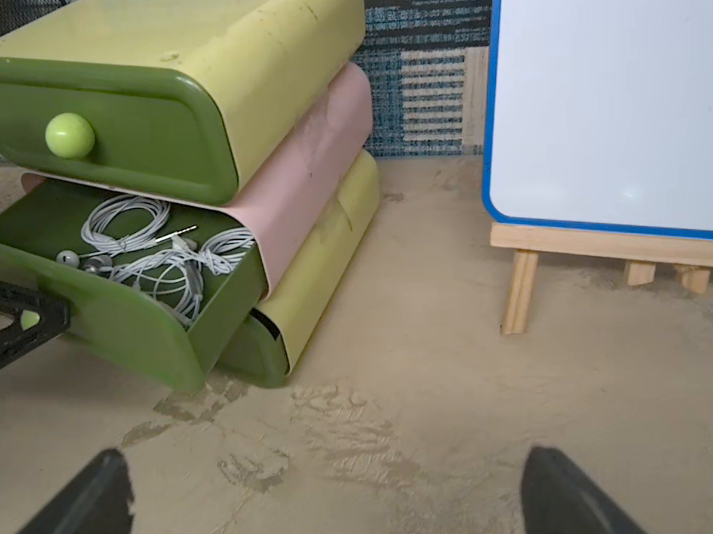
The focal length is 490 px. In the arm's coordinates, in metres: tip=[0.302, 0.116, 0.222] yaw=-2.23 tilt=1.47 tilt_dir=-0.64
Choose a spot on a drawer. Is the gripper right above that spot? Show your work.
Drawer: pixel (149, 91)
Where the gripper would land: below the picture
Error right in the picture ≈ -0.088 m
Error up in the picture ≈ 0.175 m
Picture right, in the arm's axes = (cos(yaw), sin(yaw)) = (cos(-2.23), sin(-2.23)) = (-0.612, -0.790)
Picture up, in the arm's axes = (-sin(yaw), cos(yaw)) = (0.790, -0.612)
Move = error right · picture right + error up · picture up = -0.088 · (-0.612, -0.790) + 0.175 · (0.790, -0.612) = (0.192, -0.038) m
Target = tip + move = (0.302, 0.116) + (0.192, -0.038) = (0.494, 0.078) m
Distance to move = √(0.192² + (-0.038)²) = 0.196 m
Lined up (within 0.02 m)? 0.196 ≥ 0.02, so no
